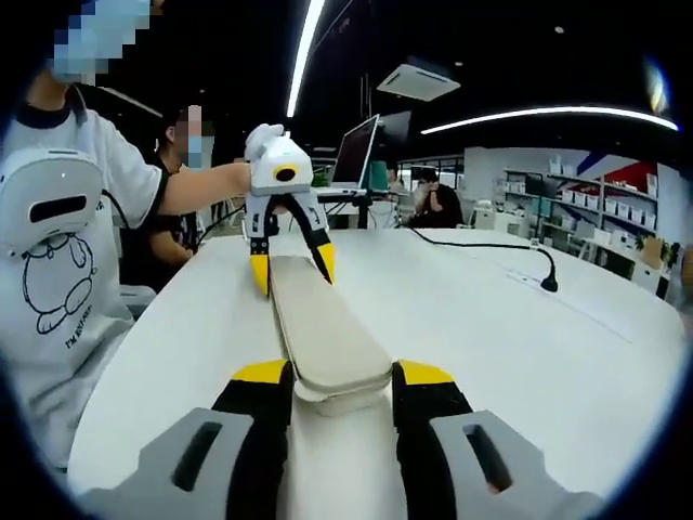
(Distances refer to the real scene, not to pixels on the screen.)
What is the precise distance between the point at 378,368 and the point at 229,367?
0.114m

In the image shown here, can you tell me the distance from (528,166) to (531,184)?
1.653 meters

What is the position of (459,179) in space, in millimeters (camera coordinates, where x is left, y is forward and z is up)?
(-2964, 5085, 2062)

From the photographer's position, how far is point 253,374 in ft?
0.281

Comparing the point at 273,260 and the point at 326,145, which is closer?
the point at 273,260

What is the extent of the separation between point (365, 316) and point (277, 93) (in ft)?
14.750

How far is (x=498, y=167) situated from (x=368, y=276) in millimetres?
5687

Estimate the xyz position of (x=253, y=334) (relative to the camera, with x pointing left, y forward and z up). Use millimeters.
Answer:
(82, 189, -68)

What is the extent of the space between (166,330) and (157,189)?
0.280 metres

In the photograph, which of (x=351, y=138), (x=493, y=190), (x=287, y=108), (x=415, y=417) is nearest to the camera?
(x=415, y=417)

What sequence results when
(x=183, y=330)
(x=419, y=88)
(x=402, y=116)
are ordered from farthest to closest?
1. (x=419, y=88)
2. (x=402, y=116)
3. (x=183, y=330)

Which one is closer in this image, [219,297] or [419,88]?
[219,297]

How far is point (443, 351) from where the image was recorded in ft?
0.560

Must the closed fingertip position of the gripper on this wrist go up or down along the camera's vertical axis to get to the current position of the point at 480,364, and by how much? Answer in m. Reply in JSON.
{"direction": "down", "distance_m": 0.031}

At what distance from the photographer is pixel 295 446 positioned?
90 mm

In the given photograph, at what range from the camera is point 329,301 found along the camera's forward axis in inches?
7.10

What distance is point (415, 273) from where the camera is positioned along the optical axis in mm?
356

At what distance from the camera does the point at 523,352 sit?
0.151 meters

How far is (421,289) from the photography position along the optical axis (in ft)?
0.967

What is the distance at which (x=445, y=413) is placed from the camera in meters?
0.060

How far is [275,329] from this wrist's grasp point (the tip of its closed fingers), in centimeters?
10.4

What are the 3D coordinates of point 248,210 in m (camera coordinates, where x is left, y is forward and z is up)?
(0.118, 0.259, 0.060)

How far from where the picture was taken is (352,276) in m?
0.336

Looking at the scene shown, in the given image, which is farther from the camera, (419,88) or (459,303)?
(419,88)

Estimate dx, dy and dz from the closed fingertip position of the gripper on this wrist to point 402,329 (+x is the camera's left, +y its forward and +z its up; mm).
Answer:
(-44, 78, -12)

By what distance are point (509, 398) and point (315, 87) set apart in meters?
4.304

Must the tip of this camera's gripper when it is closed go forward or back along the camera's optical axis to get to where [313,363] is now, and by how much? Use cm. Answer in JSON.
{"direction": "back", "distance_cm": 2.0}
